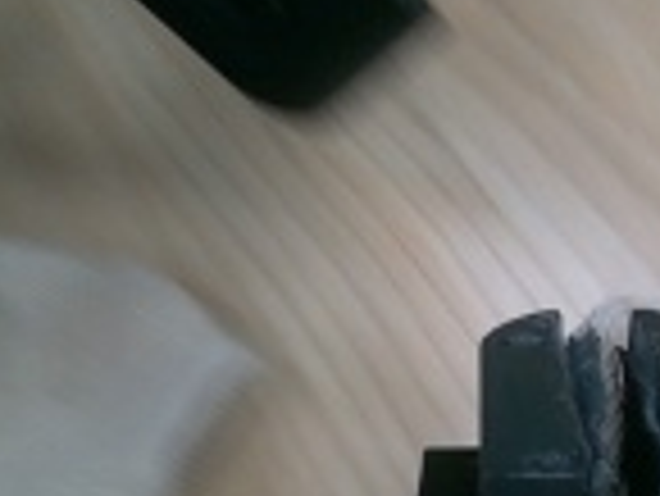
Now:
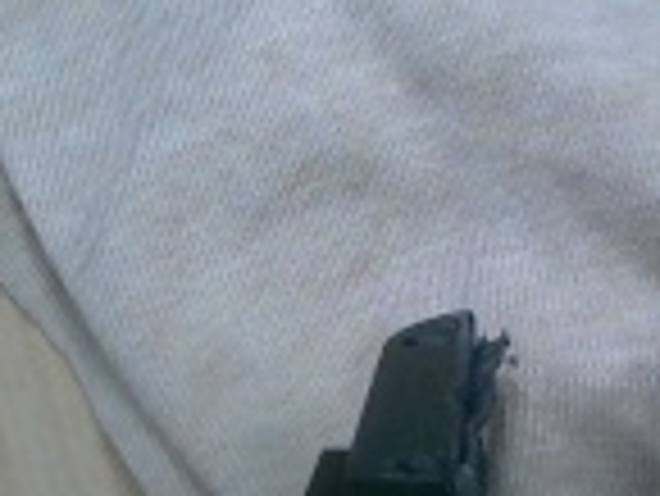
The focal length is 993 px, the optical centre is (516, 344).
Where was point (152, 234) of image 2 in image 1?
out of view
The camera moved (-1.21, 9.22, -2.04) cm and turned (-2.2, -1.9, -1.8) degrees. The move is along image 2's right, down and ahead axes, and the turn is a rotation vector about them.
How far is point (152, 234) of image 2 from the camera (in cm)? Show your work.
In image 1: out of view, so can't triangulate
Depth by eye ≈ 11.1 cm
